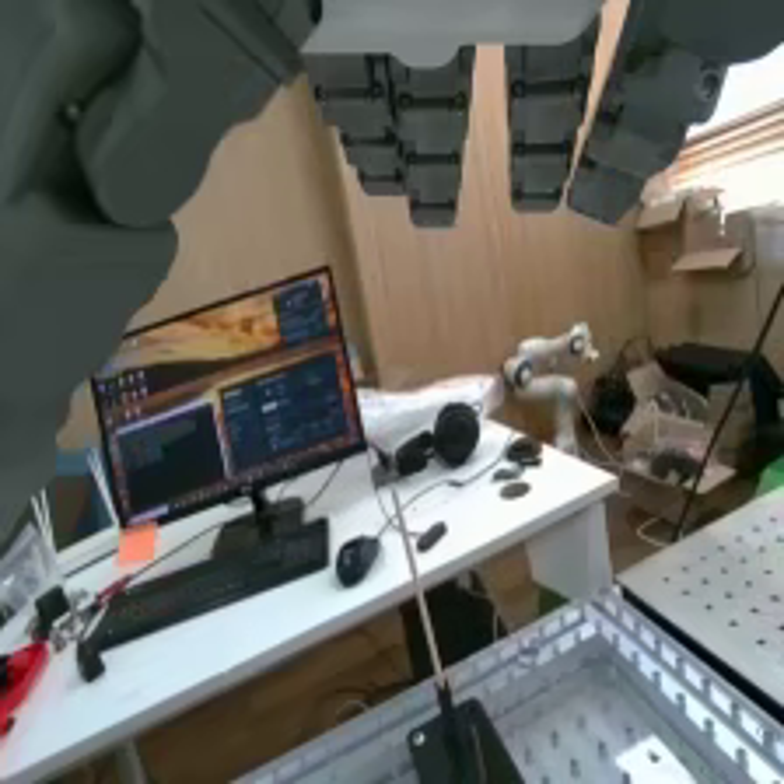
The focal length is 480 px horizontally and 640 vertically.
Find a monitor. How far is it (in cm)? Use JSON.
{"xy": [229, 397], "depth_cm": 104.3}
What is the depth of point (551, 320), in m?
2.982
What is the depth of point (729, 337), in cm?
269.4
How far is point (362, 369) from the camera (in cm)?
276.0
